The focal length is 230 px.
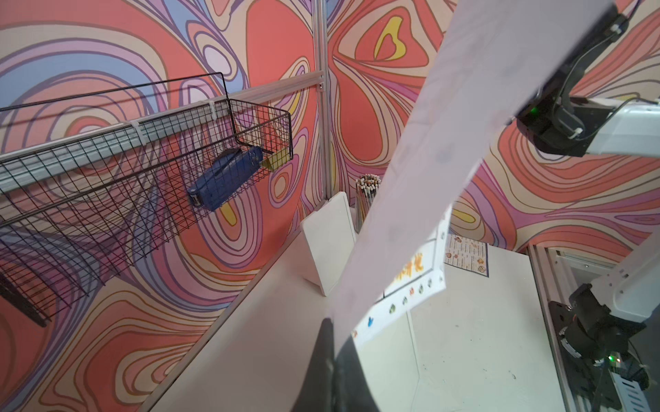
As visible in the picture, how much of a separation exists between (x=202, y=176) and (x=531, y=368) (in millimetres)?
716

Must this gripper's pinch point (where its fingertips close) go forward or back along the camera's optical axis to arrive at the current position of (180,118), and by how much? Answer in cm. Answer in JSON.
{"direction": "forward", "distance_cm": 29.1}

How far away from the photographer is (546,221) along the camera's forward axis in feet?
2.27

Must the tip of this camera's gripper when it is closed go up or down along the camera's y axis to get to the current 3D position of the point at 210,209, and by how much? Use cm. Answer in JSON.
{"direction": "up", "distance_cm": 4.1}

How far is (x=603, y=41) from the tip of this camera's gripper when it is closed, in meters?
0.41

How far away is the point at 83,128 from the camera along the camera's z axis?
1.057 feet

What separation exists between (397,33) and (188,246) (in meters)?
0.73

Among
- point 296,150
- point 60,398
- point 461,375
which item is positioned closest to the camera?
point 60,398

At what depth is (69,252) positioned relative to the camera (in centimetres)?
33.6

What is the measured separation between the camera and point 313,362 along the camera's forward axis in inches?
2.82

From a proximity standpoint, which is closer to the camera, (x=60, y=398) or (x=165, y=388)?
(x=60, y=398)

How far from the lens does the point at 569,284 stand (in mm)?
624

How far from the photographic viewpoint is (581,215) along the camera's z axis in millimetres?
643

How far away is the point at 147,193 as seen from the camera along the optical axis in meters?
0.41

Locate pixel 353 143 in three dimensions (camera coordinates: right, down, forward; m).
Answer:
(0.081, -0.207, 0.856)

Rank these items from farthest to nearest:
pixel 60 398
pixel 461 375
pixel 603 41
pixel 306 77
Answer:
pixel 306 77 → pixel 461 375 → pixel 60 398 → pixel 603 41

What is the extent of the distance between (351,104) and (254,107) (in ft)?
1.16

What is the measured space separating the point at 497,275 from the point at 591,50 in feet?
1.83

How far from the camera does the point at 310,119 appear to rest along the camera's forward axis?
80.5 centimetres

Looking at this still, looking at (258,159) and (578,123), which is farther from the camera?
(258,159)

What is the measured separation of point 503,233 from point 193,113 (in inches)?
36.39

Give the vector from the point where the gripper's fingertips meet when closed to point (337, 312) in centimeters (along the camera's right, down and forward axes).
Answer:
(0.2, -1.0, -0.5)

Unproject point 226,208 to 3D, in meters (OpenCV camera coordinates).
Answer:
(-0.264, 0.013, 0.581)

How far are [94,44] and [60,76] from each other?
0.197 feet

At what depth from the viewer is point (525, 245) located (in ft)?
2.47

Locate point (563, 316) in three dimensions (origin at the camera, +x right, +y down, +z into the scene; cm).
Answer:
(55.3, 25.3, 54.8)
